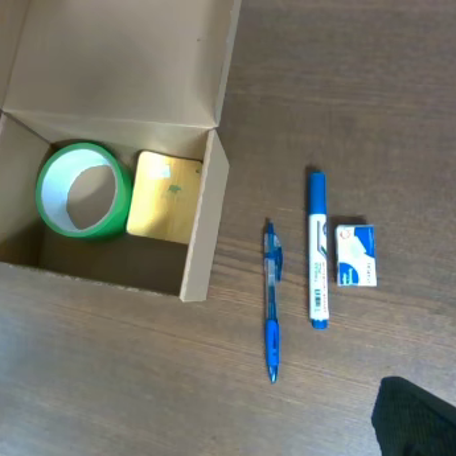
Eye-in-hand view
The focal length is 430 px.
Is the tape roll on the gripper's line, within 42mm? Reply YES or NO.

NO

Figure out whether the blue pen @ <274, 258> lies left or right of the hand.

right

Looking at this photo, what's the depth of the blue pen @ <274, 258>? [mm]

396

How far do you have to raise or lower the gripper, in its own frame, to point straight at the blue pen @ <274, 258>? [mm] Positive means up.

-112

